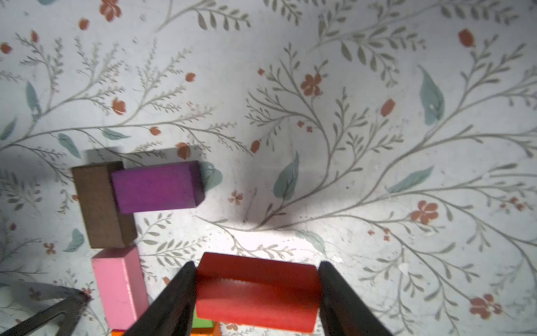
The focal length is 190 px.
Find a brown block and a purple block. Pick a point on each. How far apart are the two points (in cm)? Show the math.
Brown block: pixel (110, 229), depth ≈ 13.8 cm
Purple block: pixel (166, 187), depth ≈ 12.7 cm
Gap in the image plane ≈ 5.6 cm
Depth gap = 13.8 - 12.7 = 1.1 cm
Total distance = √(gap in the image plane² + depth gap²) = √(5.6² + 1.1²) = 5.7 cm
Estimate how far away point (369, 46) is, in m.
0.111
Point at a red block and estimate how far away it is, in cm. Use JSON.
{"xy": [263, 293], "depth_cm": 8.9}
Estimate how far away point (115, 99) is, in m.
0.136
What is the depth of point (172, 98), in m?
0.131
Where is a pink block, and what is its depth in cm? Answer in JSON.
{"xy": [116, 263], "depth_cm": 14.3}
